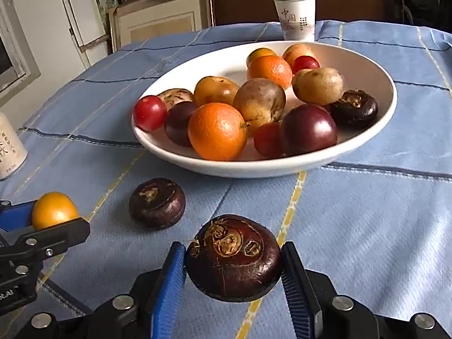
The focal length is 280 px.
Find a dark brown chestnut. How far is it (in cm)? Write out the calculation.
Pixel: (233, 263)
Endpoints: (193, 239), (277, 281)
Size in the image = sqrt((277 - 193)^2 + (281 - 239)^2) = 94 px
Actual size: about 3.8 cm
Depth = focal length * actual size / size in the image = 280 * 3.8 / 94 = 11.3 cm
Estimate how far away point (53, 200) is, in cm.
16.4
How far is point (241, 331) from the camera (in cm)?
13.3
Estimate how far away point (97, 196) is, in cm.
23.5
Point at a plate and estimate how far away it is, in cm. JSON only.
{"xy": [361, 72], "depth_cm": 26.7}
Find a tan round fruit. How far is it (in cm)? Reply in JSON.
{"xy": [320, 85], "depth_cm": 19.8}
